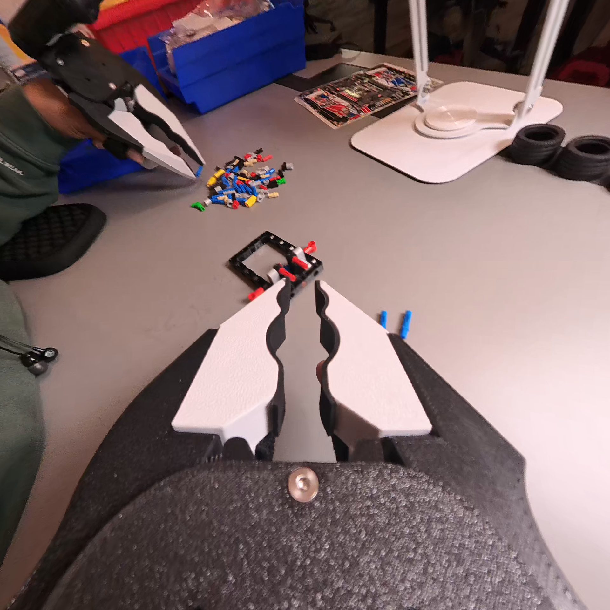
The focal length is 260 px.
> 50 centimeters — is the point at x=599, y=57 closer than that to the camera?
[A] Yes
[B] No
[B]
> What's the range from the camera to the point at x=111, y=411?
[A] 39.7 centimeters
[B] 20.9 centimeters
[B]
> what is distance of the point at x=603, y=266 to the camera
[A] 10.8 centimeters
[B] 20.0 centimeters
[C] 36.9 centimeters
[B]
